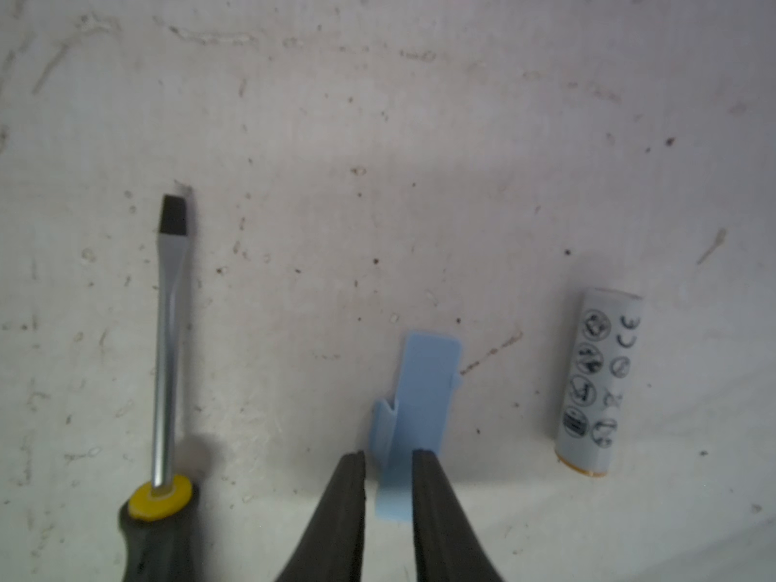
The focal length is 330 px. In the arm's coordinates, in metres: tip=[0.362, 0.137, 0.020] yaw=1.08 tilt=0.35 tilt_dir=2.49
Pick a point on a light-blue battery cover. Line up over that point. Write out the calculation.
Light-blue battery cover: at (425, 383)
Where the gripper would land: (386, 459)
Offset right in the picture: about 0.012 m
Offset up in the picture: about 0.022 m
Picture right, in the arm's axes = (cos(yaw), sin(yaw)) = (cos(1.08), sin(1.08)) = (0.471, 0.882)
Picture up, in the arm's axes = (-sin(yaw), cos(yaw)) = (-0.882, 0.471)
Move = offset right * picture right + offset up * picture up = 0.012 * (0.471, 0.882) + 0.022 * (-0.882, 0.471) = (-0.014, 0.021) m
Goal = tip + move = (0.362, 0.137) + (-0.014, 0.021) = (0.348, 0.158) m
Distance to move = sqrt((-0.014)^2 + 0.021^2) = 0.025 m
Lined up before moving (within 0.02 m)? 0.025 >= 0.02, so no
